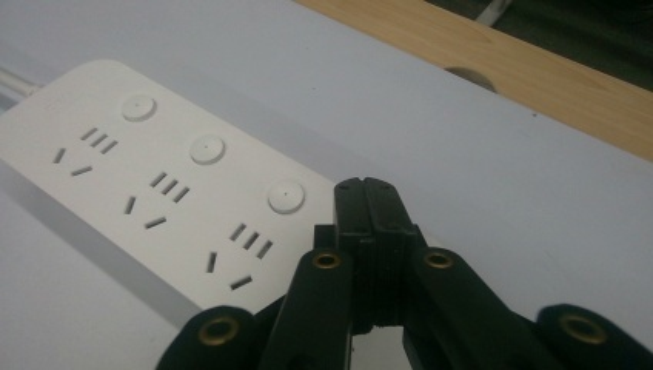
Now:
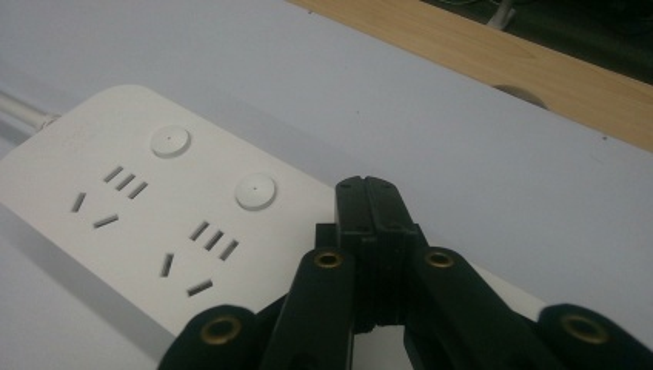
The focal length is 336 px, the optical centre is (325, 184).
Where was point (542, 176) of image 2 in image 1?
[473, 147]
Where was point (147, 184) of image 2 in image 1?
[117, 142]
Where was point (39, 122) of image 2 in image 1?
[27, 91]
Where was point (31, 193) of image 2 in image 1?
[19, 148]
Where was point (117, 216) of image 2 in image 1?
[92, 167]
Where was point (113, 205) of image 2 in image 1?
[89, 159]
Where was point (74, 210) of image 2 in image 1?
[56, 162]
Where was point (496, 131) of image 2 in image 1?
[438, 108]
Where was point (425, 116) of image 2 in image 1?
[375, 93]
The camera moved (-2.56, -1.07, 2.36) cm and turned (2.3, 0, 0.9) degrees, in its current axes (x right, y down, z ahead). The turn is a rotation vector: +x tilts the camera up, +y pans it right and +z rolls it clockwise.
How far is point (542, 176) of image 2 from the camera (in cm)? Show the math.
Same point in image 1: (473, 147)
Lens distortion: small
Corrected for the turn = (473, 147) rotated by (-2.3, 0, -0.9) degrees = (472, 158)
Parallax in x = 472 - 542 = -70 px
Pixels from centre = 472 - 325 = 147 px
Depth = (focal length · move right - pixels from centre · move ahead) / parallax = (336 · (-2.56) - 147 · 2.36) / (-70) = (-860.16 - 346.92) / (-70) = -1207.08 / (-70) = 17.2 cm
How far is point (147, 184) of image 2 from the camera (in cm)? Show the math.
Same point in image 1: (117, 142)
Lens distortion: small
Corrected for the turn = (117, 142) rotated by (-2.3, 0, -0.9) degrees = (117, 159)
Parallax in x = 117 - 147 = -30 px
Pixels from centre = 117 - 325 = -208 px
Depth = (focal length · move right - pixels from centre · move ahead) / parallax = (336 · (-2.56) - (-208) · 2.36) / (-30) = (-860.16 - (-490.88)) / (-30) = -369.28 / (-30) = 12.3 cm
